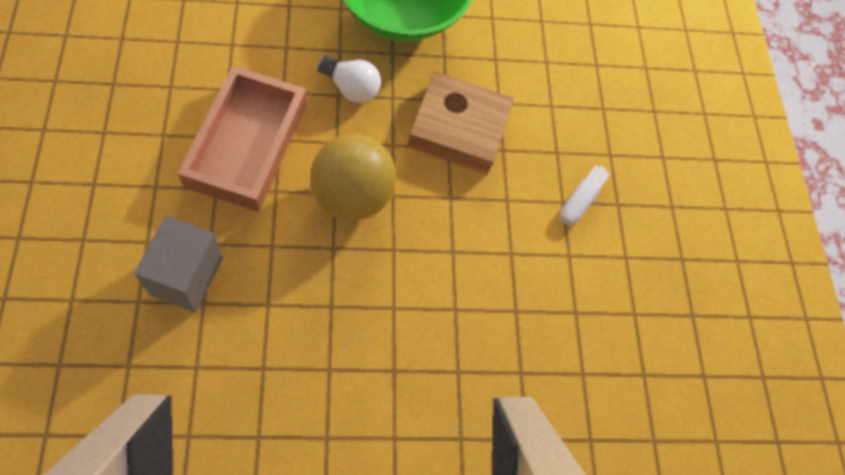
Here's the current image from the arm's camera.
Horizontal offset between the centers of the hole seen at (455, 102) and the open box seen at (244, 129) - 15.1 centimetres
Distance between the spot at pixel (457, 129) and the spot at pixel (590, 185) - 10.2 centimetres
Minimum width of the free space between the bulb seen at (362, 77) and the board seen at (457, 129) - 3.3 centimetres
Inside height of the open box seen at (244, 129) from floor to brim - 1.5 centimetres
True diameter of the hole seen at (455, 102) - 1.8 centimetres
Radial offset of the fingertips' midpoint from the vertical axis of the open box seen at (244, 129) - 24.1 centimetres
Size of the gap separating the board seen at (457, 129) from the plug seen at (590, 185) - 5.7 centimetres
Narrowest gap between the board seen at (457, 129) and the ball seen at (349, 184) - 3.0 centimetres
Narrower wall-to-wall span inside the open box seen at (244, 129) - 4.4 centimetres
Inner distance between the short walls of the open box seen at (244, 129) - 8.1 centimetres
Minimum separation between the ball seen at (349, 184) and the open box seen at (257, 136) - 2.7 centimetres
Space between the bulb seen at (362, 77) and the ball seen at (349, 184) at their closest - 4.3 centimetres
